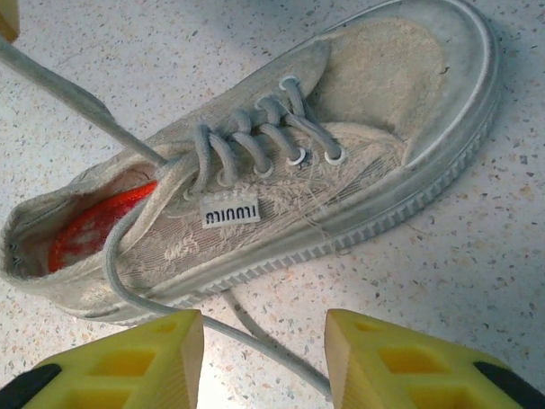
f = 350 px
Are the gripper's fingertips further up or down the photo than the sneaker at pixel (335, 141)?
down

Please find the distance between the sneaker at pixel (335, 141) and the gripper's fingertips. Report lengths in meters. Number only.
0.087

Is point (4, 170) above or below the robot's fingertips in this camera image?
above

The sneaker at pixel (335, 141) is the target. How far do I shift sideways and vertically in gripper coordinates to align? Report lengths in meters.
right by 0.031, up by 0.027

